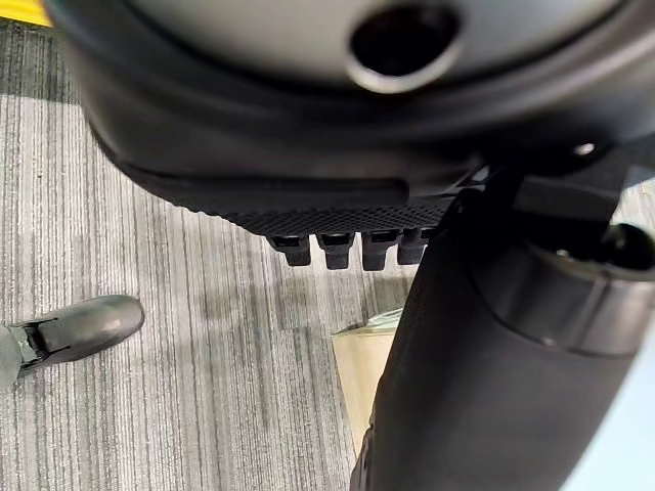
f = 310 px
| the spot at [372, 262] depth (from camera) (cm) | 16.3 |
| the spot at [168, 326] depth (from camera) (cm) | 43.8 |
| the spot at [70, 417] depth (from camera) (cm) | 37.7 |
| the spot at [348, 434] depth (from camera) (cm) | 53.2 |
